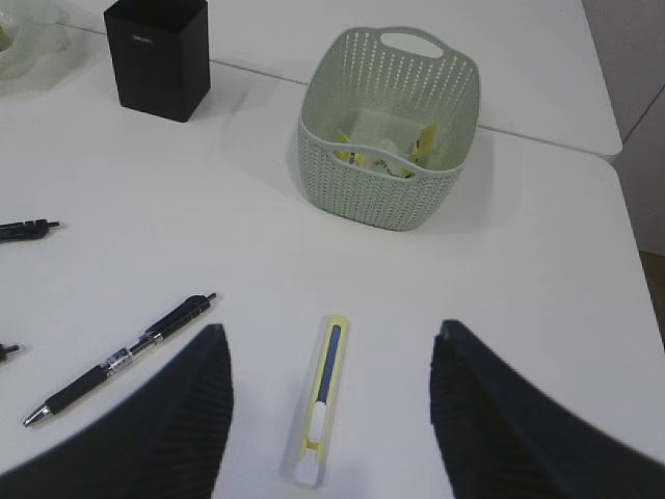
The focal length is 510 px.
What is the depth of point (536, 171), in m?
0.573
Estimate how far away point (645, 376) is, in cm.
41.4
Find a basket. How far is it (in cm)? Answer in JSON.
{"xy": [372, 88], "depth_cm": 58.6}
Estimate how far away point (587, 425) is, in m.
0.077
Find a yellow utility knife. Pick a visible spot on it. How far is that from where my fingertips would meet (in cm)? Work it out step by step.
Where the fingertips would meet: pixel (328, 336), depth: about 12.1 cm
Yellow utility knife: pixel (315, 439), depth: about 33.3 cm
Forward = object depth - fingertip depth = 33.3 - 12.1 = 21.2 cm
Right of the fingertips: about -1.1 cm
Down from the fingertips: about 11.1 cm
Total distance = sqrt(forward^2 + right^2 + down^2) = sqrt(21.2^2 + (-1.1)^2 + 11.1^2) = 24.0 cm
